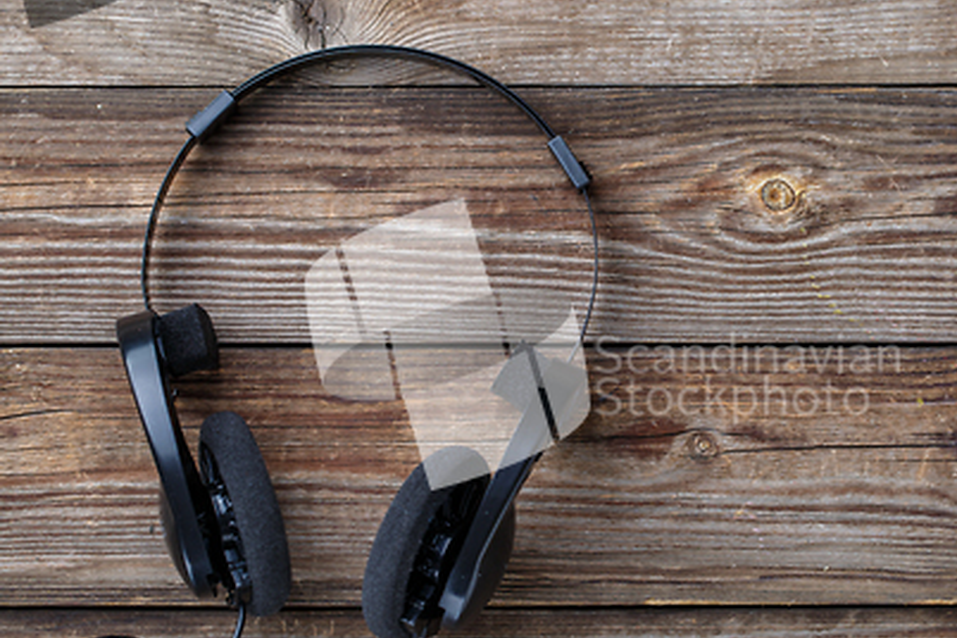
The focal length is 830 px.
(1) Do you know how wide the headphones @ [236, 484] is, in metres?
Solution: ~0.139 m.
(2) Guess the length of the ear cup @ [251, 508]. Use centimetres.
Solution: ~6.1 cm.
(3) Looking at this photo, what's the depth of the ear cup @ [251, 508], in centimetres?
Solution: ~24.5 cm.
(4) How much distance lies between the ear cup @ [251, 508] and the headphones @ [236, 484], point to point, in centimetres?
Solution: ~0.8 cm.
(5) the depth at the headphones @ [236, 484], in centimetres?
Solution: ~24.7 cm.
